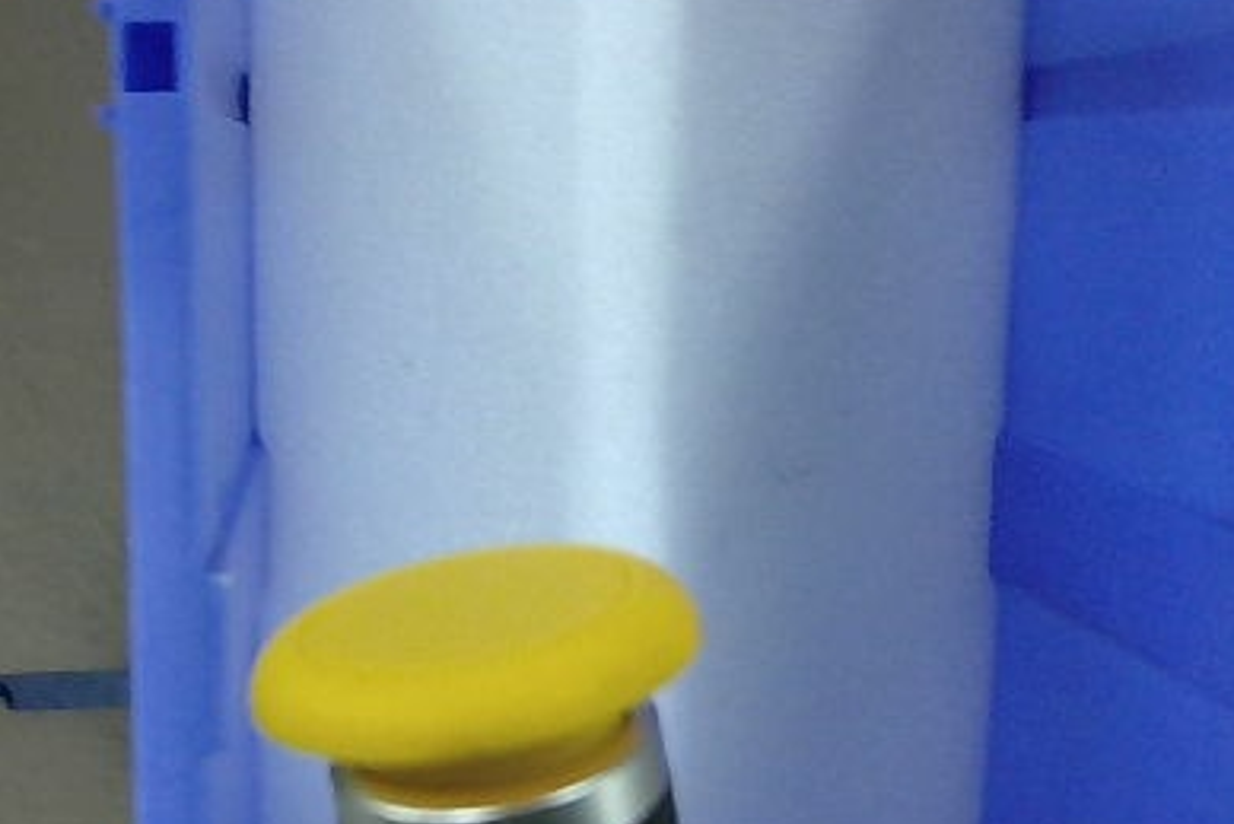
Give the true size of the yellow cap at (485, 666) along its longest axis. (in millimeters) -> 41 millimeters
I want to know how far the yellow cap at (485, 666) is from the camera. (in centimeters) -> 12.7 centimeters
